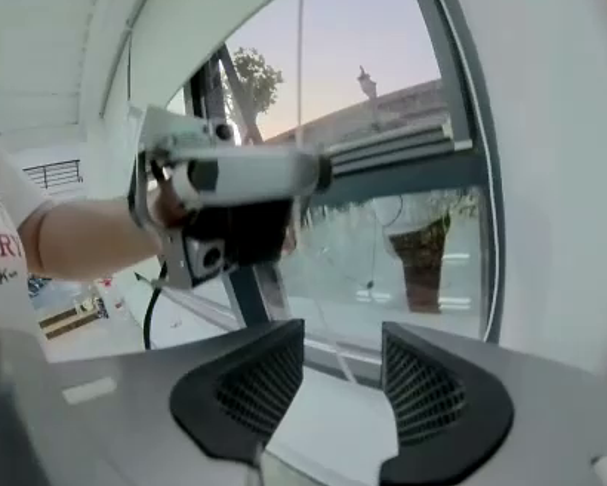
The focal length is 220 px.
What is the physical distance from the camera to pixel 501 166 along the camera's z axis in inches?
10.59

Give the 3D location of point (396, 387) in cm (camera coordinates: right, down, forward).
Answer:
(4.1, 7.0, 9.2)

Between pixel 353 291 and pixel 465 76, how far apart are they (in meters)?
0.65

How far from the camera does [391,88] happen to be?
0.38 meters

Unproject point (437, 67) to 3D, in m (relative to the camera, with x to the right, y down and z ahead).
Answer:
(0.245, -0.333, 0.297)

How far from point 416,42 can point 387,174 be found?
0.29 m

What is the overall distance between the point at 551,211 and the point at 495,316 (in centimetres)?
23.7

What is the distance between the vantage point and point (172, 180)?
14.9 cm

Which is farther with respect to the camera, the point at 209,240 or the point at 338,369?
the point at 338,369

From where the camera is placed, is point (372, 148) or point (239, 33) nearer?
point (372, 148)

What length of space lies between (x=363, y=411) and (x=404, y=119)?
0.81 meters

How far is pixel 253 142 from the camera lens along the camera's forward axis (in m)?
0.68

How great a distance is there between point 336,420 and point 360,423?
0.07 m

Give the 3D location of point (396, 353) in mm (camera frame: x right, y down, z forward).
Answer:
(39, 50, 91)

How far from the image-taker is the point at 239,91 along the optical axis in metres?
0.65

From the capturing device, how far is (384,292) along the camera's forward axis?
25.34 inches

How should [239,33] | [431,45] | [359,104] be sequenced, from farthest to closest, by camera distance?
[239,33] > [359,104] > [431,45]

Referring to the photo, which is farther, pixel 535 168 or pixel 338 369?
pixel 338 369

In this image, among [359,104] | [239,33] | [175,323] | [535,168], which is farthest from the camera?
[175,323]

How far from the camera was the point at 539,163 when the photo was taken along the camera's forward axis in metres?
0.22

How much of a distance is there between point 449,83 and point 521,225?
28.7 centimetres

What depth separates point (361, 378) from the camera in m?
0.68

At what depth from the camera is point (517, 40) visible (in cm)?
16.4
